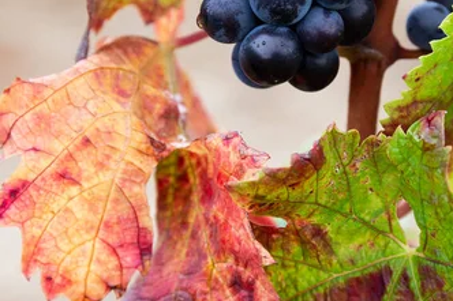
the dark purple grape located at (270,55) physical width (centimeters) = 1.4
distance from camera to the dark purple grape located at (270,55) (centimeters) = 40.2
